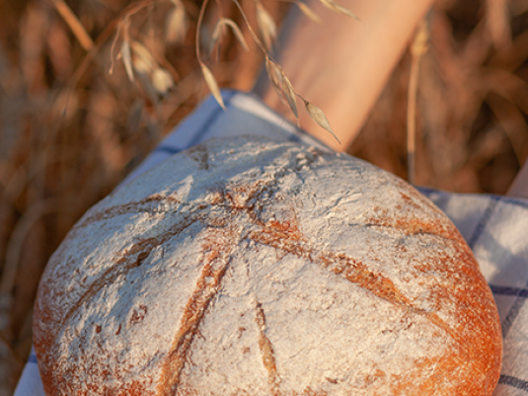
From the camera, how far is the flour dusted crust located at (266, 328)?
365 mm
